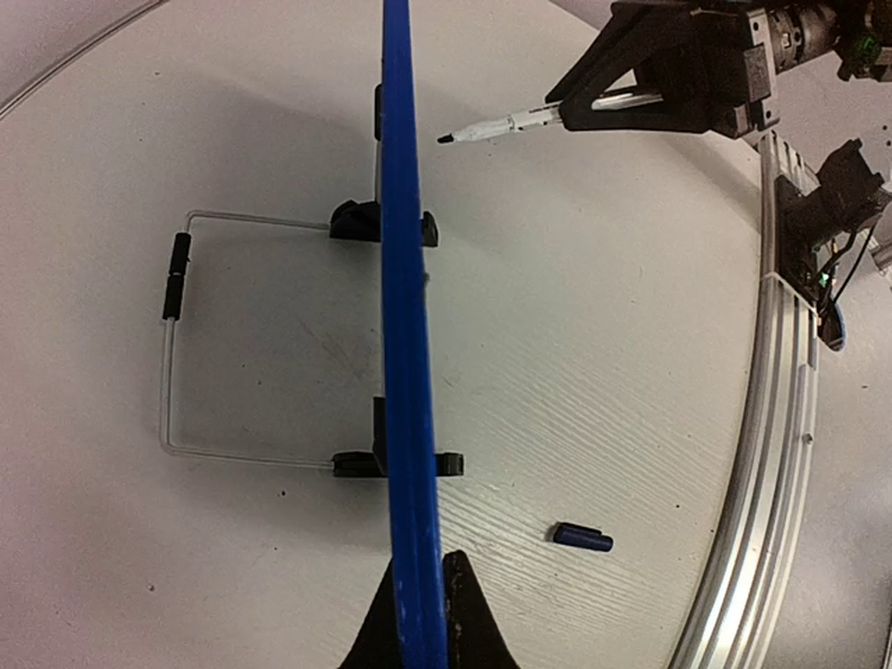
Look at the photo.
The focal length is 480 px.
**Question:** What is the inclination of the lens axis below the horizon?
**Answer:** 63 deg

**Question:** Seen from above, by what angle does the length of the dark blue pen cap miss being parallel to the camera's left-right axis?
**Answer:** 14 deg

